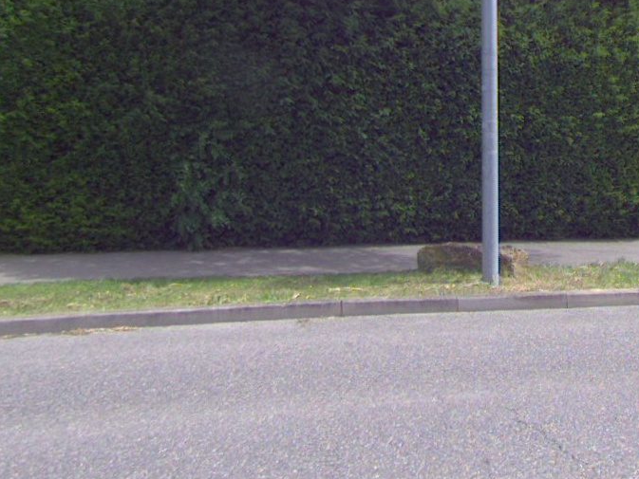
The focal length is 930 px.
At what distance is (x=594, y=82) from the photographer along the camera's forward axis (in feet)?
40.3

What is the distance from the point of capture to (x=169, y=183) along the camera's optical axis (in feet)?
39.1

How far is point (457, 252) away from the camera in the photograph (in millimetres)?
9600

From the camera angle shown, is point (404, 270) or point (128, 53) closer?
point (404, 270)

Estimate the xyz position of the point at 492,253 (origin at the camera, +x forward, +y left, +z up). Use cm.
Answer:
(936, -174, -14)

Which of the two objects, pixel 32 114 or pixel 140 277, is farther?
pixel 32 114

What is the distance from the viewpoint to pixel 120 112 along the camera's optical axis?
11.6 m

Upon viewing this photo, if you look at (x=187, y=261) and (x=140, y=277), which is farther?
(x=187, y=261)

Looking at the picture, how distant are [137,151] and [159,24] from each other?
1.53 m

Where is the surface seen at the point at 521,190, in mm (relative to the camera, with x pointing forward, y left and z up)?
(12406, -2733, 622)

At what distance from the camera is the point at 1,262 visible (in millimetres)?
10811

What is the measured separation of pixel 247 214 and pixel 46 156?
8.19ft

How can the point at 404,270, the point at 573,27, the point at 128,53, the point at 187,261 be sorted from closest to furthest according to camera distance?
the point at 404,270
the point at 187,261
the point at 128,53
the point at 573,27

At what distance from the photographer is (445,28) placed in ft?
39.6

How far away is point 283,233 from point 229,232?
2.23ft

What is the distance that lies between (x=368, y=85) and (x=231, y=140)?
188 centimetres

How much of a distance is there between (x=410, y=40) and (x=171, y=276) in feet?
15.3

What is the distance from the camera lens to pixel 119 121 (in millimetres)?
11586

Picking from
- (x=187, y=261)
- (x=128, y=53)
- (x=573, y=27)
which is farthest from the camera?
(x=573, y=27)

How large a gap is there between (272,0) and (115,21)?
1961 mm

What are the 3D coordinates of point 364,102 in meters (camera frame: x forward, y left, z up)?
(12.02, -0.58, 1.69)

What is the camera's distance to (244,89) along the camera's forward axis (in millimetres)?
11847

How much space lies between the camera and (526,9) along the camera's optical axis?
12.3 metres
